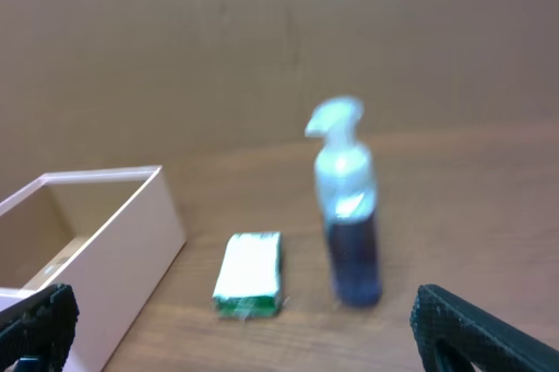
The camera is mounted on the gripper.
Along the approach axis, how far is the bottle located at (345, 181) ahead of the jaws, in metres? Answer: 0.152 metres.
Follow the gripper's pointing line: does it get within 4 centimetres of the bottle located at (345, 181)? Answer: No.
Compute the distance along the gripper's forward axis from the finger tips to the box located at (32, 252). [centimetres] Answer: 28.7 centimetres.
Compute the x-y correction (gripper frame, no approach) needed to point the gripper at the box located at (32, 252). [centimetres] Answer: 26.2 centimetres left; 20.2 centimetres down.
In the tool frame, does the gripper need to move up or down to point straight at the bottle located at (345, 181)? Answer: Down.
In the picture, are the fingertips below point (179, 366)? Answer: No.
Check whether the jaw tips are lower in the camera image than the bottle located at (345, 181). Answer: Yes.
